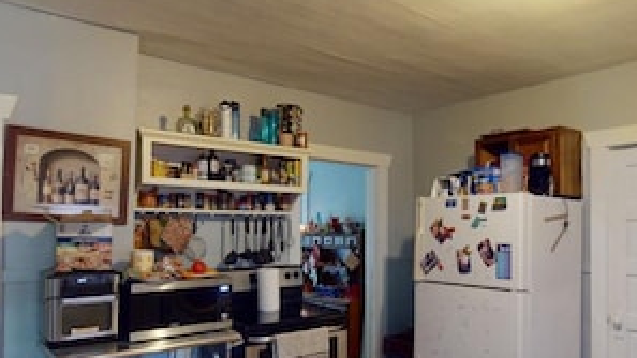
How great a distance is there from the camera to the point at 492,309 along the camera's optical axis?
2804 millimetres

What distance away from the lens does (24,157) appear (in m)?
2.61

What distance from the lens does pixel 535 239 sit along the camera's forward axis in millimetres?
2746

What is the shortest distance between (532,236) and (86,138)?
2.42 m

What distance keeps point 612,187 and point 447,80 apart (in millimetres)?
1304

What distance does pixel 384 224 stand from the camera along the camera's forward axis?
430cm

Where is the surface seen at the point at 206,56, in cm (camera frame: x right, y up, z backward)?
(-65, 72, -327)

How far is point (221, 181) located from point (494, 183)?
5.61 feet

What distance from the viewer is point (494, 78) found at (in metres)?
3.49

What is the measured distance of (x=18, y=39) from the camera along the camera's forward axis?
265 cm

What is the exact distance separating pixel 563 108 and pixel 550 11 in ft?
3.85

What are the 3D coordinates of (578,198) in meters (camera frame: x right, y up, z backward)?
(1.71, -0.13, -3.19)

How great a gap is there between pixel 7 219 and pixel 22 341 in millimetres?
588

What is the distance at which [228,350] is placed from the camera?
2.65m

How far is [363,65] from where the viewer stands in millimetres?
3300

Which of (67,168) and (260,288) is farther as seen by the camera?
(260,288)

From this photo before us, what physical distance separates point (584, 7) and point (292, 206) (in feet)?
7.21

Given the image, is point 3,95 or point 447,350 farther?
point 447,350

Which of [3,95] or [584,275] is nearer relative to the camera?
[3,95]

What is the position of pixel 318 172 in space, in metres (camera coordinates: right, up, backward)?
(0.04, 0.05, -5.89)

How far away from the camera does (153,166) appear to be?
123 inches
